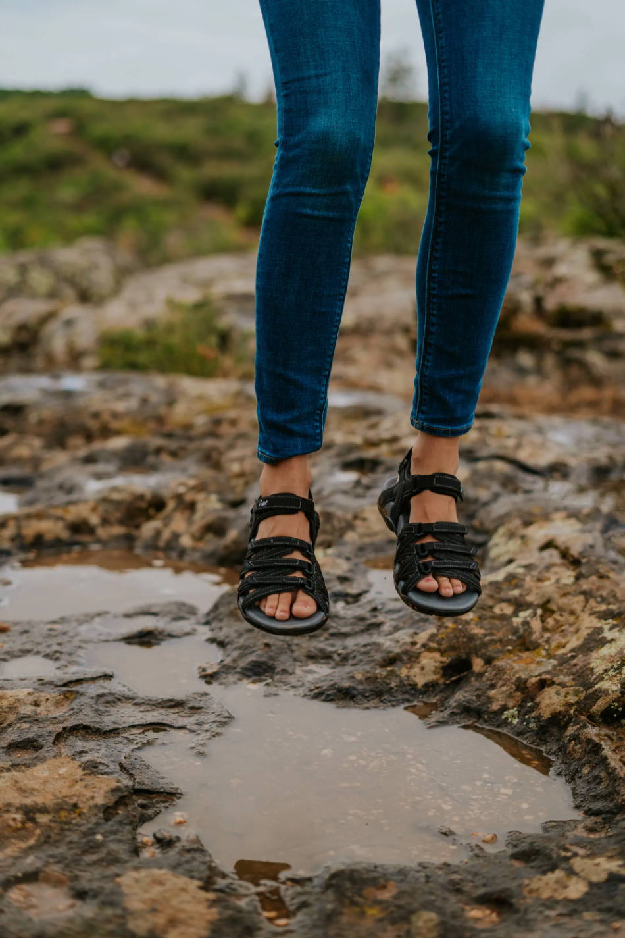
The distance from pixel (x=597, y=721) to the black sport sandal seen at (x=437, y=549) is 0.27 metres.
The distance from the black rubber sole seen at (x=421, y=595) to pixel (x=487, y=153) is 0.50 metres.
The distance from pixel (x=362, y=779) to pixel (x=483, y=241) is 0.62 metres.
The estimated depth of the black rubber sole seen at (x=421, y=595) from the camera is 1.46 metres.
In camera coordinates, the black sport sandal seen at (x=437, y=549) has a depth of 1.49 metres.
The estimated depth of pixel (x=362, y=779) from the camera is 1.33 metres.
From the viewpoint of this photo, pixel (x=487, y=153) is 1.38 metres away.
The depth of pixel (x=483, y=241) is 1.44 metres.
